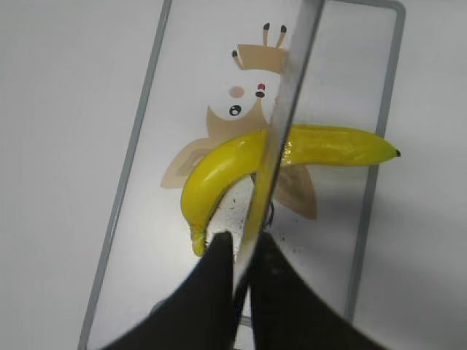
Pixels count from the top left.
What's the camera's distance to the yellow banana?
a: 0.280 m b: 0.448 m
a: 0.280 m
